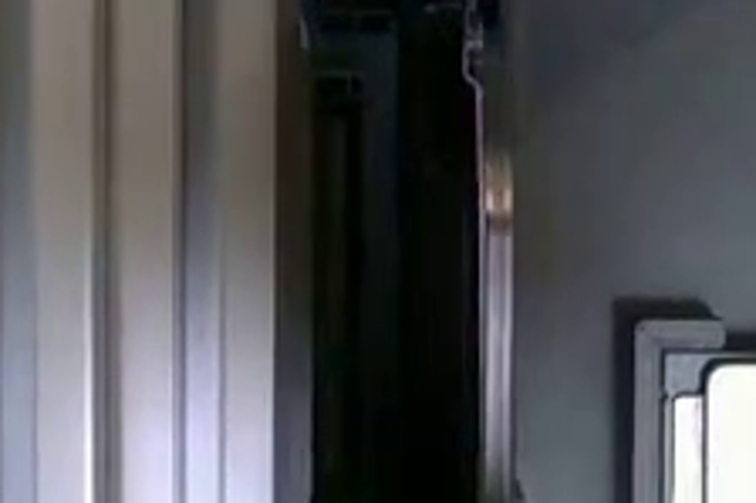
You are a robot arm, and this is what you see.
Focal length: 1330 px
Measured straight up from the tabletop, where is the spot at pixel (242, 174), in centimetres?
0.0 cm.

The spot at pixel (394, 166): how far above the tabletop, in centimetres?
15.2 cm.

